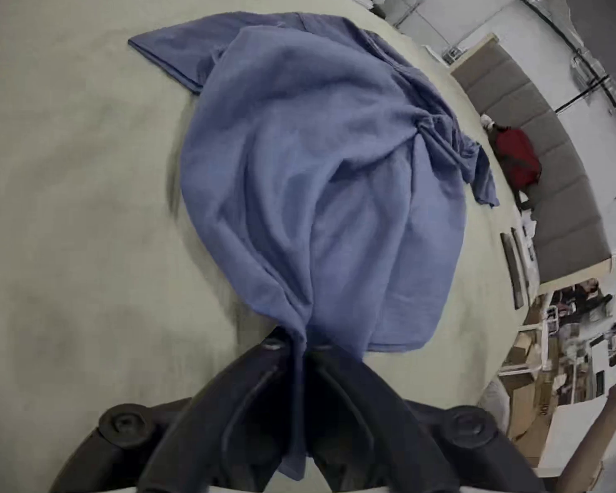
Which is nearest the camera out of the spot at pixel (469,88) and the spot at pixel (90,256)? -> spot at pixel (90,256)
Which is nearest the camera out of the spot at pixel (125,48) and the spot at pixel (504,188)? -> spot at pixel (125,48)
Which is nearest the camera out of the spot at pixel (497,228) and the spot at pixel (437,36)? -> spot at pixel (497,228)
Please report the distance between the lens and the spot at pixel (445,52). [cm] A rough figure will do. -> 170
Give me the direct distance from the spot at pixel (437,36) to the spot at pixel (504,188). [cm] A rough figure will do. -> 260
